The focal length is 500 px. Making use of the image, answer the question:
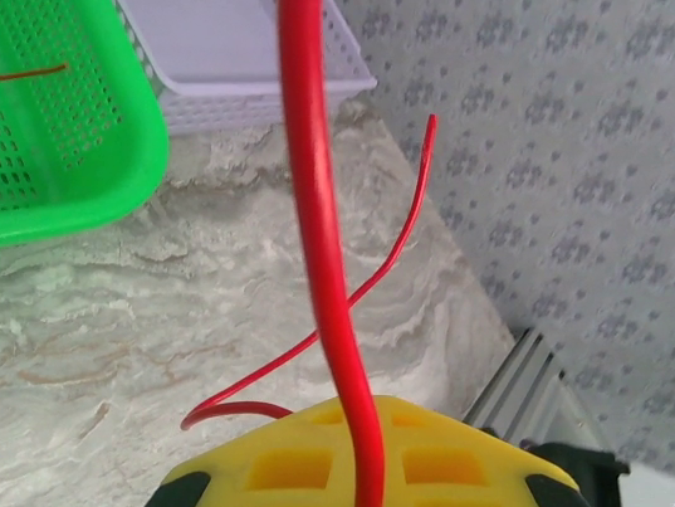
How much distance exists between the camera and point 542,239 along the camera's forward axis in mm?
641

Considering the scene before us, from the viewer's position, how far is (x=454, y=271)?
61.1cm

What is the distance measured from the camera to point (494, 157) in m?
0.644

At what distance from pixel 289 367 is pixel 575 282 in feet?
1.391

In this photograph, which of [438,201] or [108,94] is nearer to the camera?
[108,94]

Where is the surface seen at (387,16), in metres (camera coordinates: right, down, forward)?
(0.069, -0.327, 0.666)

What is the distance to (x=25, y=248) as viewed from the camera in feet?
1.032

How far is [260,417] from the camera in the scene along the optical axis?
0.370m

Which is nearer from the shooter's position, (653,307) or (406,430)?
(406,430)

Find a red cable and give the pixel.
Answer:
(319,223)

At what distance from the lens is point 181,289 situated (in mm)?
371

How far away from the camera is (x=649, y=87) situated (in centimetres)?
51.6

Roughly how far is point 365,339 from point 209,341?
15.7 centimetres

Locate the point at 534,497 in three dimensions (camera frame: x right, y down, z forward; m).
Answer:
(0.023, 0.029, 0.058)

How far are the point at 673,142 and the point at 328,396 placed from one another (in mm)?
460

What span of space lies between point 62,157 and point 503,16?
51.0 centimetres

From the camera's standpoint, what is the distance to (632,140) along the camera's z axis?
21.30 inches

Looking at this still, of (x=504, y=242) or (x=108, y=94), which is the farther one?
(x=504, y=242)
